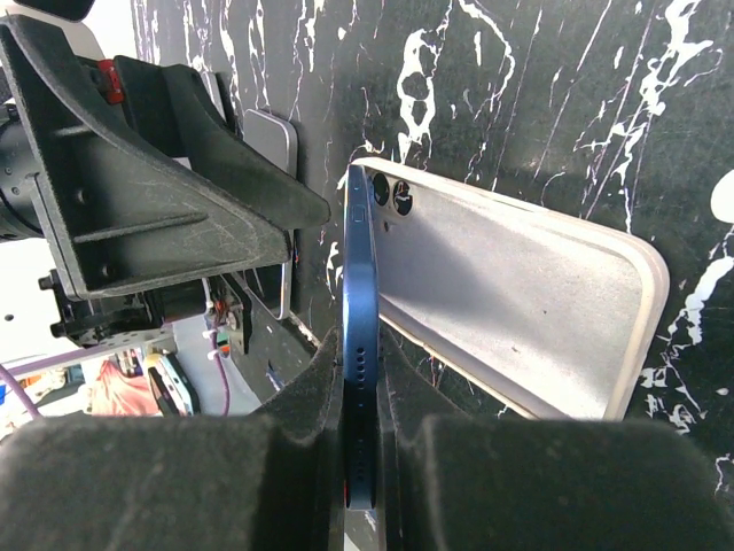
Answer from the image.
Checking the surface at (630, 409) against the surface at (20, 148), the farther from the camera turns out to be the surface at (20, 148).
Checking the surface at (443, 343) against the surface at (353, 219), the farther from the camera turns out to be the surface at (443, 343).
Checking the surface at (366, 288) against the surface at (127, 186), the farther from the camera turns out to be the surface at (127, 186).
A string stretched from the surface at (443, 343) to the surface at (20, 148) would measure 211 mm.
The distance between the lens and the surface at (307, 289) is 319 mm.
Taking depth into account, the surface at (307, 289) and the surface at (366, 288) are 227 mm apart.
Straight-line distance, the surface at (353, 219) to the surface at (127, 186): 100 mm.
